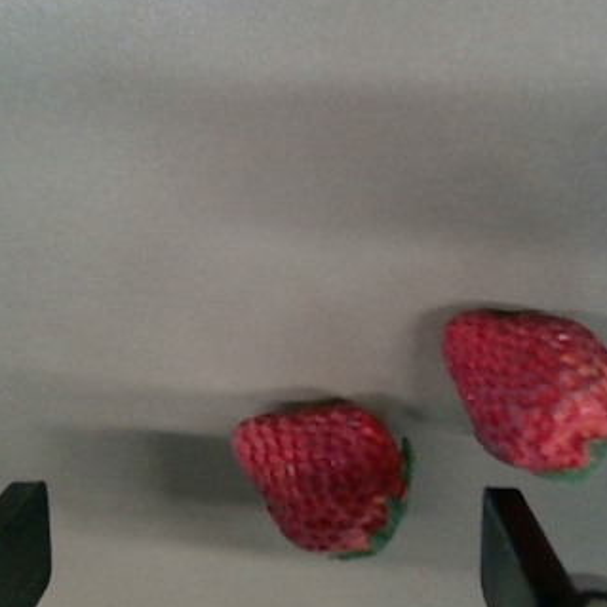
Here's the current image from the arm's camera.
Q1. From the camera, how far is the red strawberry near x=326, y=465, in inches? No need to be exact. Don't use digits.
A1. six inches

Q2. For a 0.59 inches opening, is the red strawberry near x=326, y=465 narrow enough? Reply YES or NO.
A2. NO

